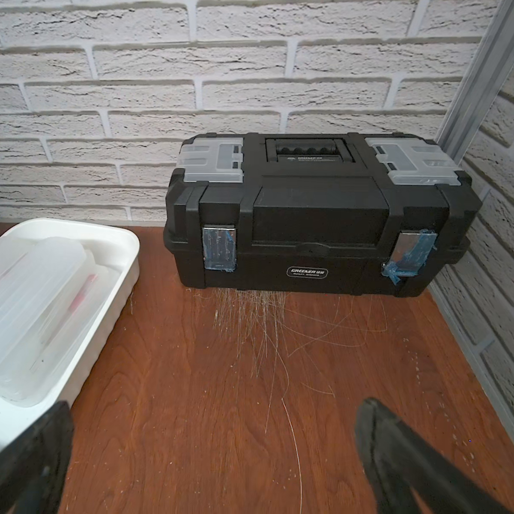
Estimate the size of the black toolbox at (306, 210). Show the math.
True size: about 38.2 cm
Opposite edges: (166, 205), (473, 217)
Size in pixels = sqrt((473 - 166)^2 + (217 - 205)^2) = 307 px
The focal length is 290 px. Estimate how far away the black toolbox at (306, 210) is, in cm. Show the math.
Depth = focal length * true size / size in pixels = 290 * 38.2 / 307 = 36.1 cm
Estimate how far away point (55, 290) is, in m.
0.381
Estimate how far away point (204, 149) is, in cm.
42.8
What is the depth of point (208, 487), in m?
0.304
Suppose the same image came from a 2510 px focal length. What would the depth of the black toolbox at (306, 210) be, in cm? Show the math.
Depth = focal length * true size / size in pixels = 2510 * 38.2 / 307 = 312.3 cm
